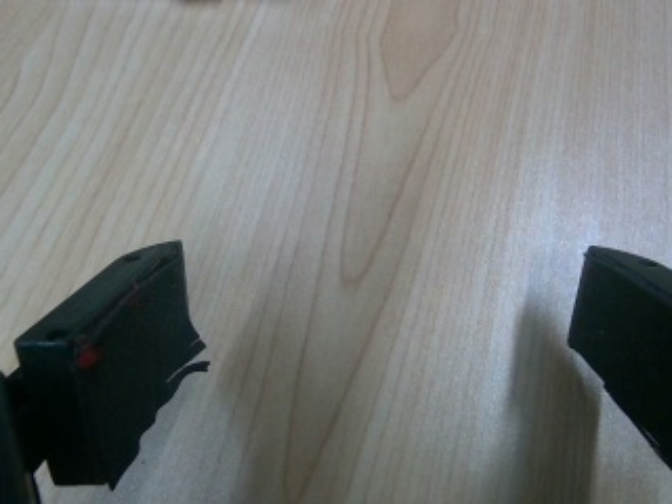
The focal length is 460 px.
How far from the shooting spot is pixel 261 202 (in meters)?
0.127

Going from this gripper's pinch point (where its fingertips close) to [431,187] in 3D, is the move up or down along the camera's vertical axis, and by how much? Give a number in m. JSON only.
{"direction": "up", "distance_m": 0.025}

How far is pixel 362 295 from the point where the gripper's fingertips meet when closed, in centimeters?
0.5

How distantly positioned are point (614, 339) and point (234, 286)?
0.277 ft

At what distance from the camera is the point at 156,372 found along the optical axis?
0.268 feet

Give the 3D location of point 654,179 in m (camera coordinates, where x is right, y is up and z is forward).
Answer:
(0.083, 0.019, 0.118)

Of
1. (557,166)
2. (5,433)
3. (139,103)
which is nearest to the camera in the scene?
(5,433)

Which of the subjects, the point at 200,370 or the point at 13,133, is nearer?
the point at 200,370

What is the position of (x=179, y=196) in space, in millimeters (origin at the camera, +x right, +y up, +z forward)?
(-45, 16, 130)

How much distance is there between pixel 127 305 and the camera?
0.072 meters

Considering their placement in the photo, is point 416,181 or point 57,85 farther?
point 57,85

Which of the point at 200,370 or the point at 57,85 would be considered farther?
the point at 57,85

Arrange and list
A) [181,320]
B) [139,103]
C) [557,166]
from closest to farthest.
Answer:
[181,320]
[557,166]
[139,103]

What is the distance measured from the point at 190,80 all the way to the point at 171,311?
0.091m

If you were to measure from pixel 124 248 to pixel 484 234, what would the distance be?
0.096 metres

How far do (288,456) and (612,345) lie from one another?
0.069 meters

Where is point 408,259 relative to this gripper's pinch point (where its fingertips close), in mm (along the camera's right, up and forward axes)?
(8, 6, 2)

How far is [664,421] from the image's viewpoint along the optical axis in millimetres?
69

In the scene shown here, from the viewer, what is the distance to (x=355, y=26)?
5.83 inches

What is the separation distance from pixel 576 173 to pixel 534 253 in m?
0.027

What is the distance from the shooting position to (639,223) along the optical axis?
11.4 cm

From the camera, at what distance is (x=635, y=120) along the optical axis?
0.125m

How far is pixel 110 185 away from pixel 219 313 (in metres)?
0.054

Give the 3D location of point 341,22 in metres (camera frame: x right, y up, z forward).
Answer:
(0.002, 0.076, 0.149)

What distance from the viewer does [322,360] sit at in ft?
0.355

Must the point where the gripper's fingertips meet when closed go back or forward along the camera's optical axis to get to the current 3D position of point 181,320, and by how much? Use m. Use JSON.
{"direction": "back", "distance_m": 0.022}

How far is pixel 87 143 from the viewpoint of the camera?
141 millimetres
